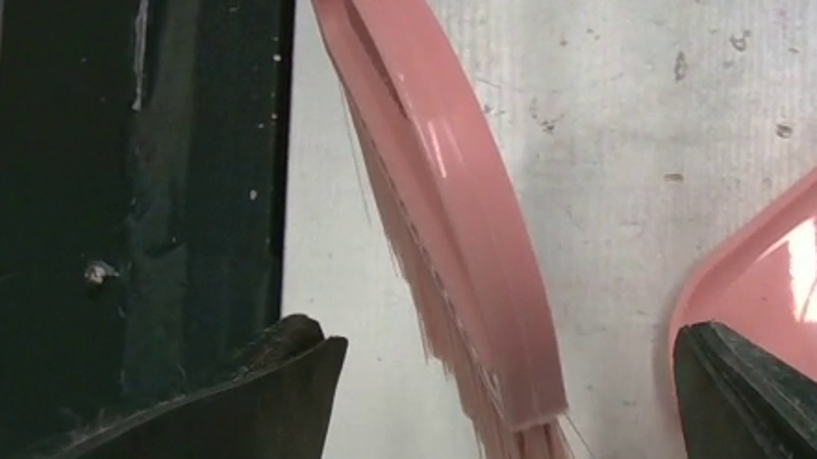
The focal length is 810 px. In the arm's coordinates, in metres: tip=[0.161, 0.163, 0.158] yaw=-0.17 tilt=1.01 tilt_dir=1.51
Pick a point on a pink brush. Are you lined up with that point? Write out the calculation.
Pink brush: at (449, 208)
Where the gripper would land, going straight down: (580, 343)
Error right in the image ≈ 0.002 m
Error up in the image ≈ 0.018 m
Image right, in the arm's axes = (cos(yaw), sin(yaw)) = (cos(-0.17), sin(-0.17)) = (0.986, -0.169)
Image up, in the arm's axes = (-sin(yaw), cos(yaw)) = (0.169, 0.986)
Move = error right × image right + error up × image up = 0.002 × (0.986, -0.169) + 0.018 × (0.169, 0.986) = (0.005, 0.017) m
New position = tip + move = (0.161, 0.163) + (0.005, 0.017) = (0.166, 0.180) m
Distance to move = √(0.005² + 0.017²) = 0.018 m
Lined up (within 0.02 m)? 0.018 < 0.02, so yes
